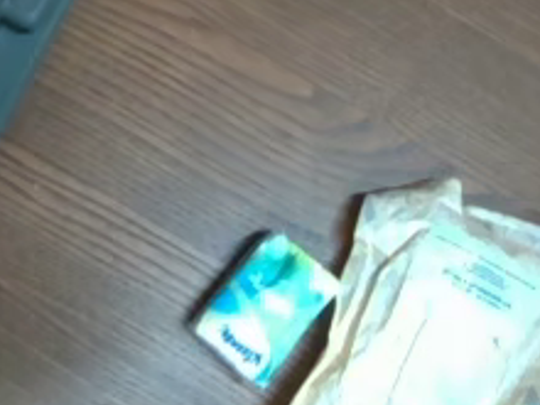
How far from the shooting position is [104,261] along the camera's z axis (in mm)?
453

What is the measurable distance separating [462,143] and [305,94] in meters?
0.10

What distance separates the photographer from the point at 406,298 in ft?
1.49

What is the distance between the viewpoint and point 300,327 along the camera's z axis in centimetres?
44.5

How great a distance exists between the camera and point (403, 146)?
0.50m

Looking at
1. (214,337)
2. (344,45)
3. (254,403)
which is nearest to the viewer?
(214,337)

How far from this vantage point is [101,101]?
0.46m

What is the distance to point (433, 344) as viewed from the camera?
1.492 ft

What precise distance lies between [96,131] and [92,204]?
0.04 metres

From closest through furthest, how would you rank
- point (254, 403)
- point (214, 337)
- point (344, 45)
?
point (214, 337) → point (254, 403) → point (344, 45)

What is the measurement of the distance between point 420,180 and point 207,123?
0.14 metres

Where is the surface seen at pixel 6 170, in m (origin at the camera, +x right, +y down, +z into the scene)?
(-0.151, -0.018, 0.444)

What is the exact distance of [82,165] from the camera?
455 mm

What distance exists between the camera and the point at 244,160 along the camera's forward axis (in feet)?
1.57

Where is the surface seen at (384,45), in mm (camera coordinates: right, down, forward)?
(70, -99, 507)

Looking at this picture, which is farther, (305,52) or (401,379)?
(305,52)

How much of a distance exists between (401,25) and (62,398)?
0.31 m

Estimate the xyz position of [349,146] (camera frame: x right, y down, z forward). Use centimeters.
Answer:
(4.7, -3.5, 49.5)

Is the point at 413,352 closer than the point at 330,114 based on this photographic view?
Yes

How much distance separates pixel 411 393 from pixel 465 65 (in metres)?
0.21

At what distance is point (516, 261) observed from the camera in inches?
18.83

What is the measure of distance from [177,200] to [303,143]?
3.31 inches
